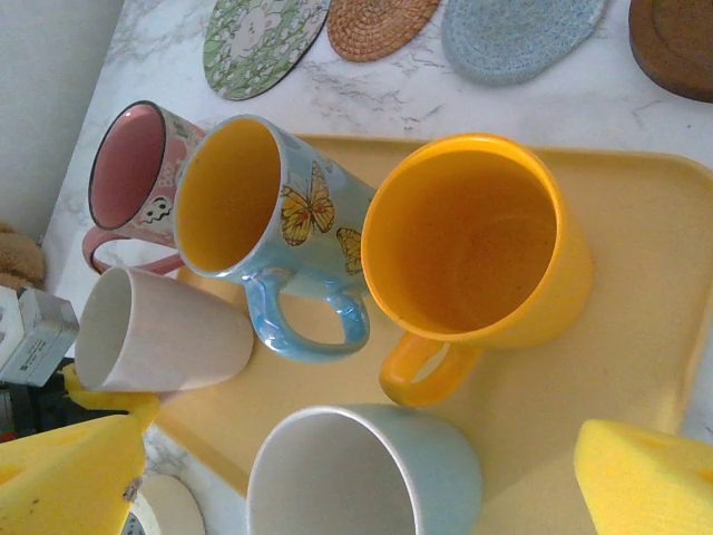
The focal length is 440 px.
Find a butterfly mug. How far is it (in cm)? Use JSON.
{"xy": [285, 197], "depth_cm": 19.9}
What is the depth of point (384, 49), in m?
0.33
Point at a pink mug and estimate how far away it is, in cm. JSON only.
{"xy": [145, 147], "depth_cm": 30.7}
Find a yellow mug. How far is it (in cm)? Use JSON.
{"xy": [476, 261], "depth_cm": 25.2}
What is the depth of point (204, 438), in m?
0.35
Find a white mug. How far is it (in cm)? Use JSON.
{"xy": [154, 333], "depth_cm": 26.7}
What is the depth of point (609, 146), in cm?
23.4
